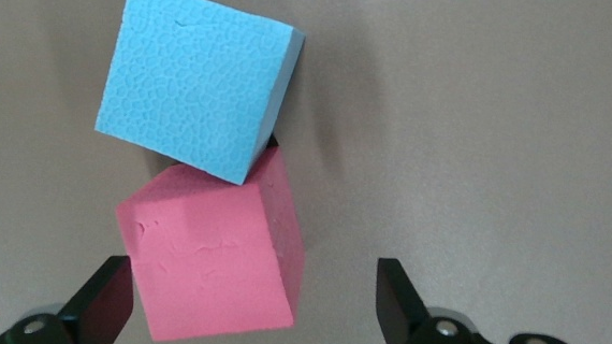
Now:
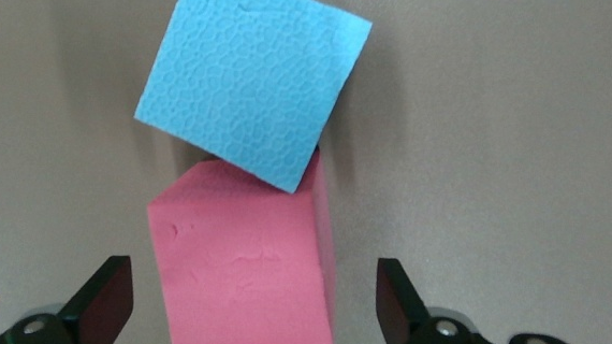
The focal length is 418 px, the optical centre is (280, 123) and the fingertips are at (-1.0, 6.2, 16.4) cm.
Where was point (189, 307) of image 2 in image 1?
[162, 297]
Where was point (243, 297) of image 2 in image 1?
[208, 283]
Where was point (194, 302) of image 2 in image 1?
[166, 292]
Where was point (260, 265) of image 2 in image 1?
[221, 253]
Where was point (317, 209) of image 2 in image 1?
[270, 197]
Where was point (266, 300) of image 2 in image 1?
[230, 284]
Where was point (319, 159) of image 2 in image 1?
[276, 151]
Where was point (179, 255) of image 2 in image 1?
[148, 250]
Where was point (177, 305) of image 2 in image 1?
[151, 296]
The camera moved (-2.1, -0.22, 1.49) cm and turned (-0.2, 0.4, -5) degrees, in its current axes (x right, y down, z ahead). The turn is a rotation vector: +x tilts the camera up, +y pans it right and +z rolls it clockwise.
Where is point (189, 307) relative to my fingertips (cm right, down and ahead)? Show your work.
Match in image 1: (162, 297)
Lens distortion: small
With the camera's turn undone = (162, 297) rotated by (0.2, -0.4, 5) degrees = (144, 285)
Disparity in x = 144 - 189 = -45 px
Pixels from centre = 144 - 280 = -136 px
Depth = (focal length * move right - pixels from centre * move ahead) / disparity = (418 * (-2.1) - (-136) * 1.49) / (-45) = (-877.8 - (-202.64)) / (-45) = -675.16 / (-45) = 15.0 cm
Right of the camera = (x - centre x) * depth / focal length = (189 - 280) * 15.0 / 418 = -3.3 cm
Down from the camera = (y - centre y) * depth / focal length = (307 - 123) * 15.0 / 418 = 6.6 cm
Offset = (right, down, depth) - fingertips = (-3.3, 6.6, 15.0) - (-1.0, 6.2, 16.4) = (-2.3, 0.4, -1.4) cm
Would the fingertips close on that exact spot? maybe
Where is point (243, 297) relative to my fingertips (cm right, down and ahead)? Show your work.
Match in image 1: (208, 283)
Lens distortion: small
With the camera's turn undone = (208, 283) rotated by (0.2, -0.4, 5) degrees = (191, 275)
Disparity in x = 191 - 243 = -52 px
Pixels from centre = 191 - 280 = -89 px
Depth = (focal length * move right - pixels from centre * move ahead) / disparity = (418 * (-2.1) - (-89) * 1.49) / (-52) = (-877.8 - (-132.61)) / (-52) = -745.19 / (-52) = 14.3 cm
Right of the camera = (x - centre x) * depth / focal length = (243 - 280) * 14.3 / 418 = -1.3 cm
Down from the camera = (y - centre y) * depth / focal length = (297 - 123) * 14.3 / 418 = 6.0 cm
Offset = (right, down, depth) - fingertips = (-1.3, 6.0, 14.3) - (-1.0, 6.2, 16.4) = (-0.3, -0.2, -2.1) cm
Would the fingertips close on that exact spot? yes
